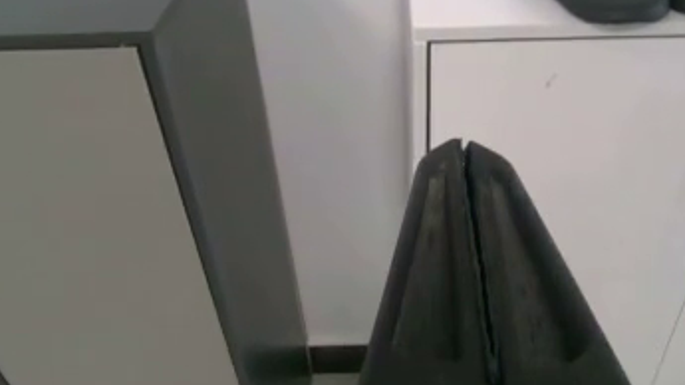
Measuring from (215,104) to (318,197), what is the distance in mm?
352

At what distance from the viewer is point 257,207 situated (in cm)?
77.1

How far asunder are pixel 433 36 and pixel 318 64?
0.372 meters

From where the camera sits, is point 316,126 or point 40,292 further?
point 316,126

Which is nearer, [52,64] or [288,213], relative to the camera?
[52,64]

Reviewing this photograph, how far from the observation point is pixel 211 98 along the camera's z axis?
1.927 ft

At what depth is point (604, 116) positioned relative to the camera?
46.5 cm

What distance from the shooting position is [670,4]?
0.434 meters

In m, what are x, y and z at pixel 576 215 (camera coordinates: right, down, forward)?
(0.196, 0.019, 0.527)

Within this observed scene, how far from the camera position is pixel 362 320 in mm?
1113

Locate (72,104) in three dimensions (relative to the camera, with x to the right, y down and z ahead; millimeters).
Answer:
(-192, -63, 487)

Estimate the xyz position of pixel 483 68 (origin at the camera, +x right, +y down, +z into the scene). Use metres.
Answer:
(0.098, -0.086, 0.445)

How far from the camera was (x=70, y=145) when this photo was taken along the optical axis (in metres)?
0.512

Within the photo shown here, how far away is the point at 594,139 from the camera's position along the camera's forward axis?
0.478 metres

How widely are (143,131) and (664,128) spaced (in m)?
0.390

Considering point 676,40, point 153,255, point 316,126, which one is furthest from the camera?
point 316,126

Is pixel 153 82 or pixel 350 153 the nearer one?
pixel 153 82

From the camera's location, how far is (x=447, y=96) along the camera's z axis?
460 millimetres

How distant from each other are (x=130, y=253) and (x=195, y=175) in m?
0.101

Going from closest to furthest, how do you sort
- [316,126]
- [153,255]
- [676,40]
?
[676,40]
[153,255]
[316,126]

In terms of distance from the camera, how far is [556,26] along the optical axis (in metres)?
0.427

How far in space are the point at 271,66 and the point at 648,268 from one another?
48.5 cm

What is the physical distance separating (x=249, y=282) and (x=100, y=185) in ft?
0.757
